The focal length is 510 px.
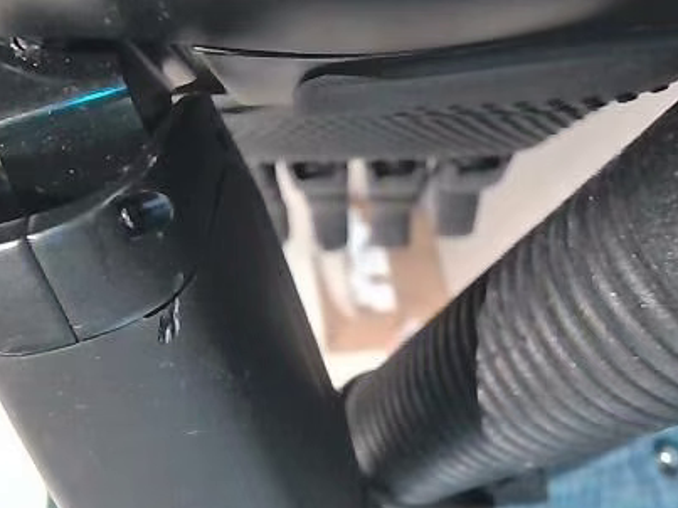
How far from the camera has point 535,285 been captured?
10.2 centimetres

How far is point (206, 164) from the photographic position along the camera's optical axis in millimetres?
66

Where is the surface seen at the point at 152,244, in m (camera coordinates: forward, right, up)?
(0.061, -0.022, 0.001)

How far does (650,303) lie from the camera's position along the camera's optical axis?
85mm

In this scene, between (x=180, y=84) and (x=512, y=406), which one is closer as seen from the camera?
(x=180, y=84)

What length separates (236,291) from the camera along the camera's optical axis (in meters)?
0.070

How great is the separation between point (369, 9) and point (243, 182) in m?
0.030

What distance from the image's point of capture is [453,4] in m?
0.051

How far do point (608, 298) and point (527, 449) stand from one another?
4.4cm

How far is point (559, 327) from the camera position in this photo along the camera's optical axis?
0.097m

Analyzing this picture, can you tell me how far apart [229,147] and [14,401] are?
44mm

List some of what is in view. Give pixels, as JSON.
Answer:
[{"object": "ribbed grip", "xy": [636, 340]}]

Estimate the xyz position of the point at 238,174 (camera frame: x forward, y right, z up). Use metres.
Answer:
(0.072, -0.014, 0.011)

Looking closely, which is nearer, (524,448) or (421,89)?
(421,89)

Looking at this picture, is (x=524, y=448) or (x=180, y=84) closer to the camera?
(x=180, y=84)

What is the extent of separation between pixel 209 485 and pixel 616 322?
74 millimetres

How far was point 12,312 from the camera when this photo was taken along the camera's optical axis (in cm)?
5.9

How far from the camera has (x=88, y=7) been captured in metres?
0.050
